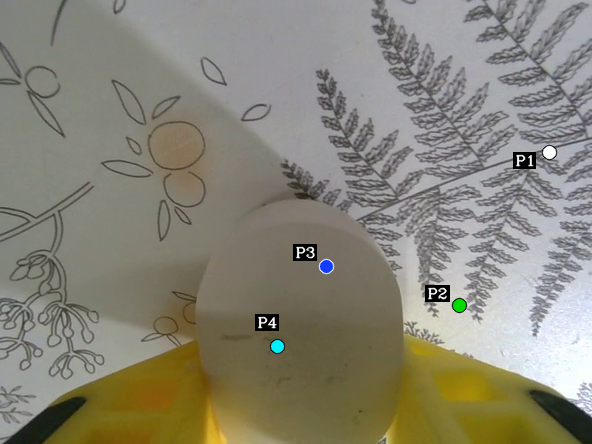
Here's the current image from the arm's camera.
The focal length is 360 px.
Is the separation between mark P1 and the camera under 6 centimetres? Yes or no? No.
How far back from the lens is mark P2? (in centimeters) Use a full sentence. As far as I can tell, mark P2 is 9.7 centimetres from the camera.
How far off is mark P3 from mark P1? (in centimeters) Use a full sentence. As the crow flies, mark P1 to mark P3 is 6.4 centimetres.
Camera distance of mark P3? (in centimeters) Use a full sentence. Mark P3 has a depth from the camera of 6.4 centimetres.
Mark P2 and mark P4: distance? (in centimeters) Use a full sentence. A straight line from mark P2 to mark P4 would be 5.7 centimetres long.
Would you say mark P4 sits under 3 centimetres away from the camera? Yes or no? No.
